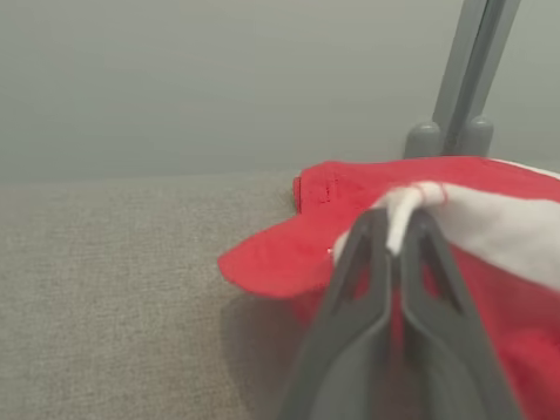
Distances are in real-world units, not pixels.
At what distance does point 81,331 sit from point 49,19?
348mm

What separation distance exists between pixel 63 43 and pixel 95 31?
0.087ft

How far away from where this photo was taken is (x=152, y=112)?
0.551 m

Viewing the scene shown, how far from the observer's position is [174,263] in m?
0.246

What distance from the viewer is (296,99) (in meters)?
0.575

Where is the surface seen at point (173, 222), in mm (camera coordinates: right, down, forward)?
(-46, 5, 272)

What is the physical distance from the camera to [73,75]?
517mm

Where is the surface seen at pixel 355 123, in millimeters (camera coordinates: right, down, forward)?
(80, -92, 609)

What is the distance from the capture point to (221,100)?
1.833 feet

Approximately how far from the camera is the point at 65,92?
0.525m

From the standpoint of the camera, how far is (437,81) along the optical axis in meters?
0.601

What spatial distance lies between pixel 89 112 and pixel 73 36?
0.068 metres

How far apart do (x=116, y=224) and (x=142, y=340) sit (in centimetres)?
7.3

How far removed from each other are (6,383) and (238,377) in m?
0.069

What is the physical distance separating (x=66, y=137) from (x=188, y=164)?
0.351ft

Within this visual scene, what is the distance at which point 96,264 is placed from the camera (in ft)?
0.797

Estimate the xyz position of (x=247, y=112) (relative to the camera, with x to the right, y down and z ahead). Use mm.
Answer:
(-30, -94, 572)

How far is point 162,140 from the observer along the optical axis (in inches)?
22.52
